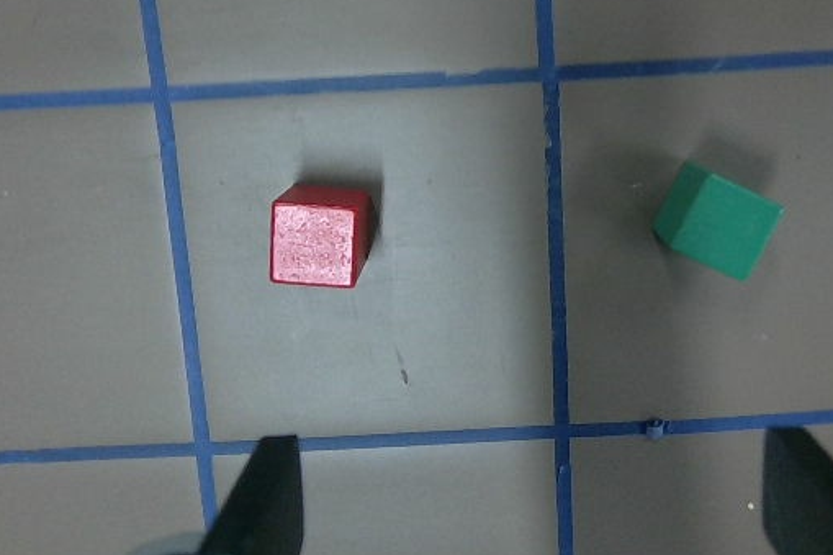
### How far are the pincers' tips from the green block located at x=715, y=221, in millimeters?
308 millimeters

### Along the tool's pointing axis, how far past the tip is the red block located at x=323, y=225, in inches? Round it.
11 inches

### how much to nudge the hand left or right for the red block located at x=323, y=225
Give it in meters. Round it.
Left by 0.10 meters

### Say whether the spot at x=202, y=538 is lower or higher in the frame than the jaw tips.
Lower

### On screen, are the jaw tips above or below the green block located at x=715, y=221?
Below

